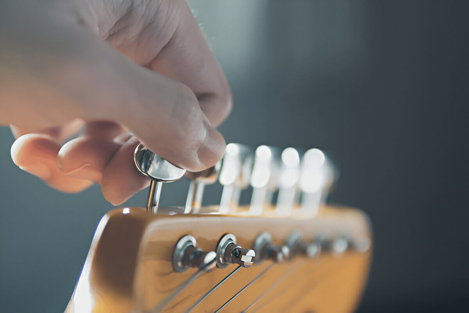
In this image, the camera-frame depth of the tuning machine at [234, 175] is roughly 239 millimetres.
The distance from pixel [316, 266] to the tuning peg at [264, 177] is 40 millimetres.
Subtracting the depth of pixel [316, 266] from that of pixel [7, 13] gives -123 millimetres.
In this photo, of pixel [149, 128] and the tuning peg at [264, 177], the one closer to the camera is pixel [149, 128].
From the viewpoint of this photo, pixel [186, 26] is 207 millimetres away.
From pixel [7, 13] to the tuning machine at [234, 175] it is 127 millimetres.
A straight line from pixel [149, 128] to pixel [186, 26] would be 74 millimetres long.
